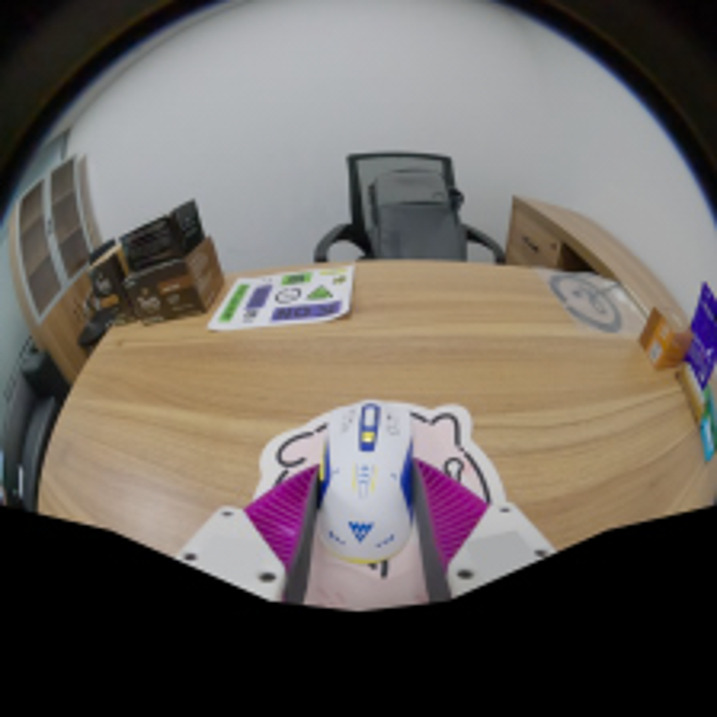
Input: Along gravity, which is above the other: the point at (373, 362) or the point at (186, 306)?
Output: point at (186, 306)
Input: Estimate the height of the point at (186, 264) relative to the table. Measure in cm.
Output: 8.9
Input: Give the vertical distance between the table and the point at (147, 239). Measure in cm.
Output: 14.8
